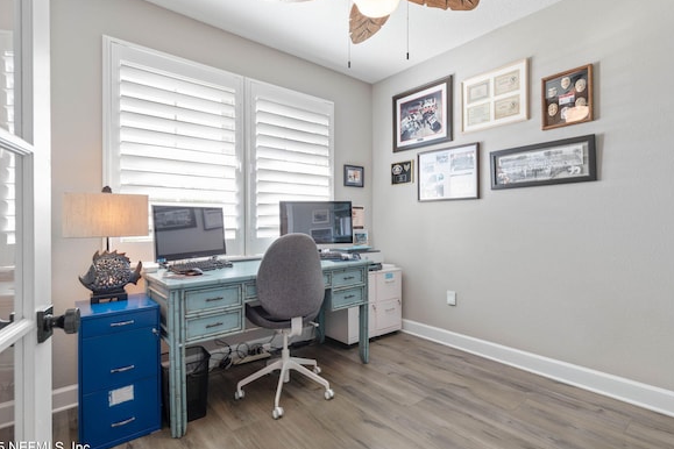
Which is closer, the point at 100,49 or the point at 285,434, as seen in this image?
the point at 285,434

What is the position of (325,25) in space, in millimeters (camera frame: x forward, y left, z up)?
(2699, 95, 1614)

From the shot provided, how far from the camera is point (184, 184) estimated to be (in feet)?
8.34

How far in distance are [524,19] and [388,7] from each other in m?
1.82

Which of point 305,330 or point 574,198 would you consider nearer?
point 574,198

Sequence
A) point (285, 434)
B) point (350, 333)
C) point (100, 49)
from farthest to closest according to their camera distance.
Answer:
point (350, 333) → point (100, 49) → point (285, 434)

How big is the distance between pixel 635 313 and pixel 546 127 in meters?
1.38

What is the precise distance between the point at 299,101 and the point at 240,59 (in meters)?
0.64

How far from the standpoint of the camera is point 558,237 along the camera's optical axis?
2.49 m

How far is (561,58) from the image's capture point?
245cm

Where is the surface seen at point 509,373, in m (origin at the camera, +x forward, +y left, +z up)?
(2.57, -1.30, -1.13)

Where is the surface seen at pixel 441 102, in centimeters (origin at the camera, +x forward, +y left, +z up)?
(320, -100, 116)

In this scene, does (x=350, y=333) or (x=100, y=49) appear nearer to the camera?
(x=100, y=49)

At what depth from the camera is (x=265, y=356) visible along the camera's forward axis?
9.40 ft

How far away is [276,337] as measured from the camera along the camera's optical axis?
10.0ft

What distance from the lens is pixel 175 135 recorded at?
2.50 metres

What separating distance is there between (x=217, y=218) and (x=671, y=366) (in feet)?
10.0

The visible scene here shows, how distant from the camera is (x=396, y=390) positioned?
233 cm

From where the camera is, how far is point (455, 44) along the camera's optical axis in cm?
305

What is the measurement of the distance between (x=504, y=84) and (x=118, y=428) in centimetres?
349

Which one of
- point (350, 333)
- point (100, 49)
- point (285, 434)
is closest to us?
point (285, 434)

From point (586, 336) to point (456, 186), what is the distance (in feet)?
4.88

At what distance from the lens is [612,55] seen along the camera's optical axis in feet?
7.31
